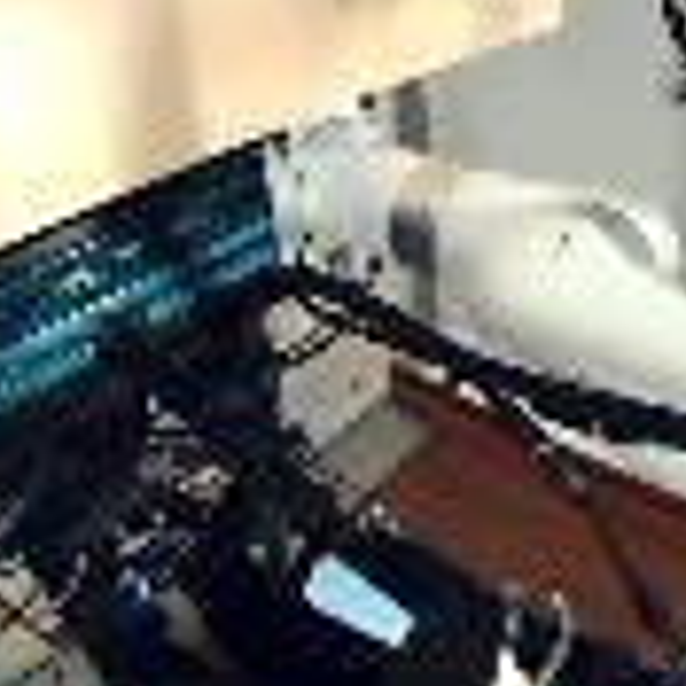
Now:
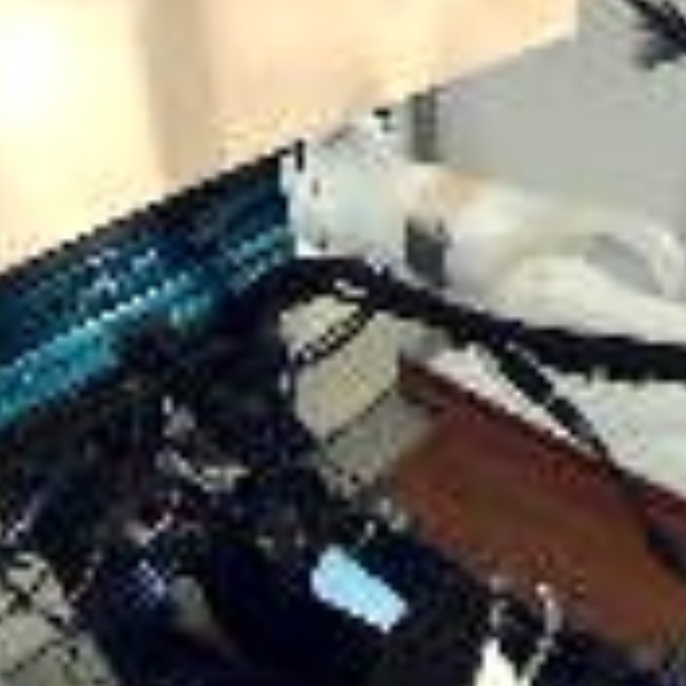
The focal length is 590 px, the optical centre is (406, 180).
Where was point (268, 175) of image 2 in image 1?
[251, 165]
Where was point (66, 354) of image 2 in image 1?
[44, 348]
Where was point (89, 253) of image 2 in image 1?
[67, 244]
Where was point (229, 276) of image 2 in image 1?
[212, 271]
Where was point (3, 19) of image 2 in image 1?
out of view
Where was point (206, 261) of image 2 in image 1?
[187, 254]
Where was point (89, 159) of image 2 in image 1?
[69, 154]
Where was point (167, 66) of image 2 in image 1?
[147, 60]
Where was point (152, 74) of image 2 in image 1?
[131, 68]
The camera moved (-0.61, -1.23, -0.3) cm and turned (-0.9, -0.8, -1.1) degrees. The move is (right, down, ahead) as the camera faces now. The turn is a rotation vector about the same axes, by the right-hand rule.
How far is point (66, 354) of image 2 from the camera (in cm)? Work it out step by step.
In image 1: (44, 348)
Lens distortion: too large to triangulate
Depth ≈ 39.7 cm
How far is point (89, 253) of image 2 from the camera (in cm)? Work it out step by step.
In image 1: (67, 244)
Lens distortion: too large to triangulate
Depth ≈ 39.6 cm
